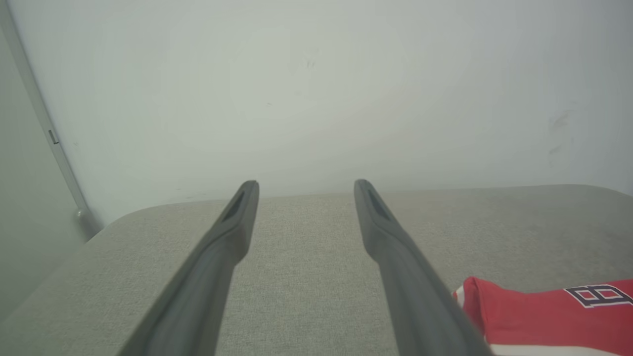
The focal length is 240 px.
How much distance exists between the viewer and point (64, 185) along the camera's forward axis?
2.025 ft

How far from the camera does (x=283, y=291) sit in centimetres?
27.5

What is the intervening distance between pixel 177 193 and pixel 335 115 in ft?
1.620

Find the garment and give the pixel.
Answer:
(544, 316)

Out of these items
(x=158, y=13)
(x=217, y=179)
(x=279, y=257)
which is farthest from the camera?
(x=217, y=179)

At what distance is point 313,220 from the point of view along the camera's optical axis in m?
0.406

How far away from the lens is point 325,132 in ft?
2.095

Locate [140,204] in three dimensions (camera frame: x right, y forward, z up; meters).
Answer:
(-0.514, 0.698, -0.102)

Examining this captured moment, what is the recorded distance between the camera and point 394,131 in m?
0.649

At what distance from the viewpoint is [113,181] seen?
66.3cm

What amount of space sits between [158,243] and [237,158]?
1.067ft

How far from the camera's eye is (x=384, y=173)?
697 mm

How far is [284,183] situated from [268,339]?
1.575ft

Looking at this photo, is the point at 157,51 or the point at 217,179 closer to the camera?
the point at 157,51

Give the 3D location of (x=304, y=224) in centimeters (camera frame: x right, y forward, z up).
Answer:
(-1.8, 39.5, -9.0)

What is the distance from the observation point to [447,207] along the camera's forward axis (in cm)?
43.5

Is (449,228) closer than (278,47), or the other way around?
(449,228)

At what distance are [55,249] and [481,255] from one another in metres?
0.931
